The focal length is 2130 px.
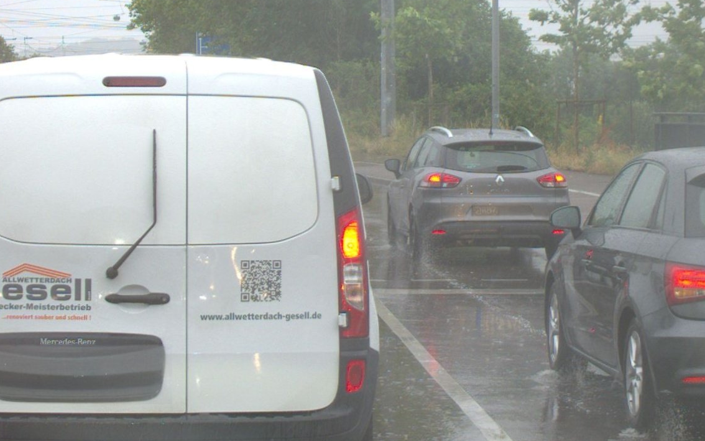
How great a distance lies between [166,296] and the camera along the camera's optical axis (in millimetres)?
7607

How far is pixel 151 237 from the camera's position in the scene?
7.58 m

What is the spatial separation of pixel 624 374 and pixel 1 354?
3639 mm

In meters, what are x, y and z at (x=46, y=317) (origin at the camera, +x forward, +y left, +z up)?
(7.61, 1.09, -0.35)

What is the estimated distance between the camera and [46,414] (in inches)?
299

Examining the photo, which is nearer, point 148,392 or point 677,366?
point 148,392

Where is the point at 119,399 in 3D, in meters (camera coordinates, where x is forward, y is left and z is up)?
(7.65, 0.84, -0.64)

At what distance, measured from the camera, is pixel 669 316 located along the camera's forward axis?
10.1 m

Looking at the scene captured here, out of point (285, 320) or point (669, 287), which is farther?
point (669, 287)

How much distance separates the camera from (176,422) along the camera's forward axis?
24.9ft

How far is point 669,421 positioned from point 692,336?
1.31ft

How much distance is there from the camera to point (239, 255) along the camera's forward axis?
7642mm

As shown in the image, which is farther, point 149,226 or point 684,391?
point 684,391

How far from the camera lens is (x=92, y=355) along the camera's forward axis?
7.62 meters

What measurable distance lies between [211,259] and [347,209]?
52 centimetres

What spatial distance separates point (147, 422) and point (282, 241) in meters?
0.80

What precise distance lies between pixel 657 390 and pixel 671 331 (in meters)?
0.38

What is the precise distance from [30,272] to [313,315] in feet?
3.38

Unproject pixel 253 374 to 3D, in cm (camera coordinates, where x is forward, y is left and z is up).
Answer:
(765, 35, -55)

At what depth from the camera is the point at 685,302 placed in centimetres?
991

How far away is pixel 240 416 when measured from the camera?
7.63m
